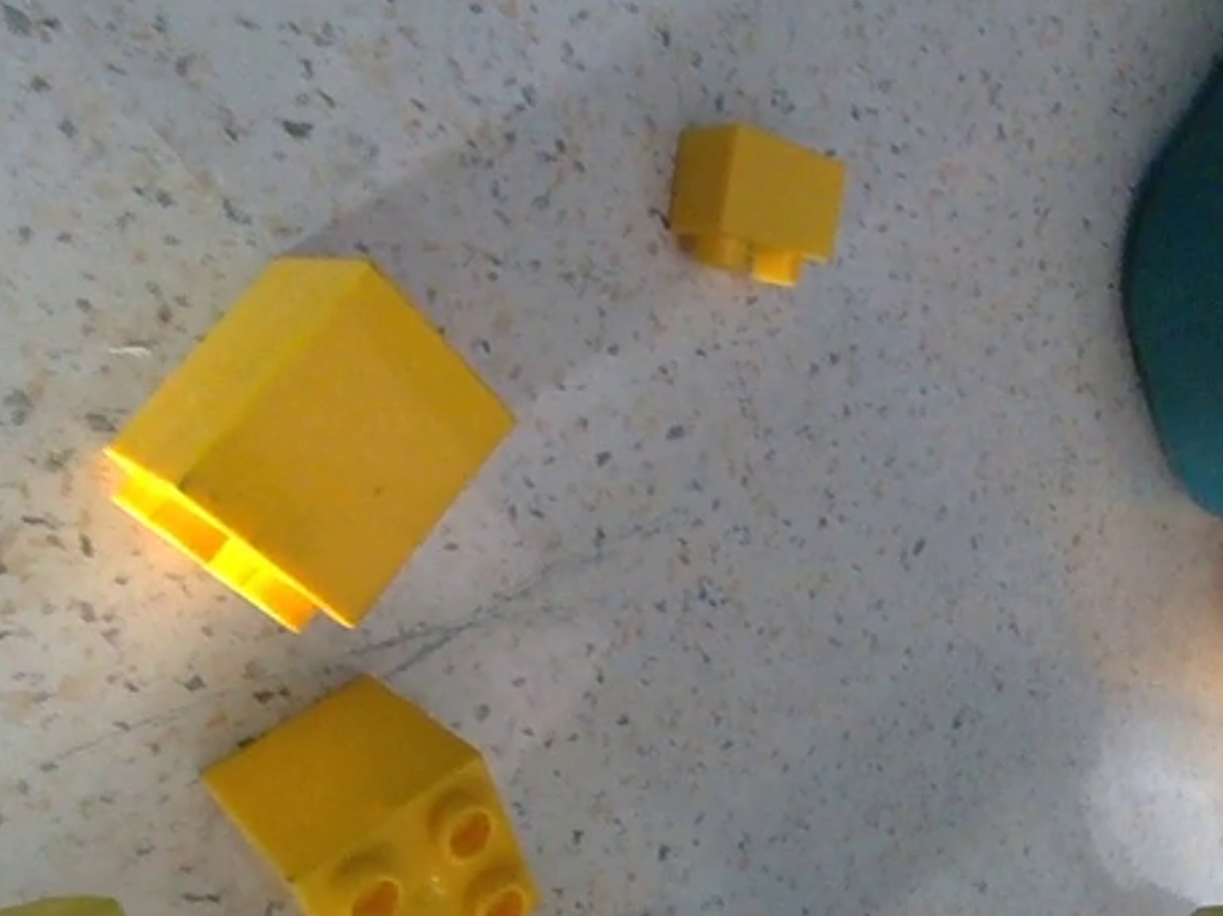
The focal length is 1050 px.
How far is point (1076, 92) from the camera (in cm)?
27.5
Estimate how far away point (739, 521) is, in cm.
23.2
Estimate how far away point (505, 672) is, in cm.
20.0
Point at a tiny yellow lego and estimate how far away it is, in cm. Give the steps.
Pixel: (375, 812)
Endpoints: (298, 898), (487, 769)
Apparent size = √((487 - 298)² + (898 - 769)²) = 229 px
Real size ≈ 3.1 cm
Depth = focal length · real size / apparent size = 1050 · 3.1 / 229 = 14.2 cm
